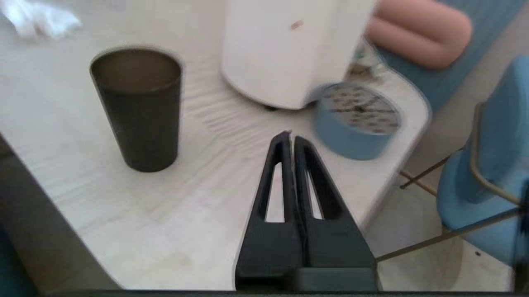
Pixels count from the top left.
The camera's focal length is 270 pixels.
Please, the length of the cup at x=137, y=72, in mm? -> 130 mm
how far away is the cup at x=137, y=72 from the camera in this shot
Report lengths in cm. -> 28 cm
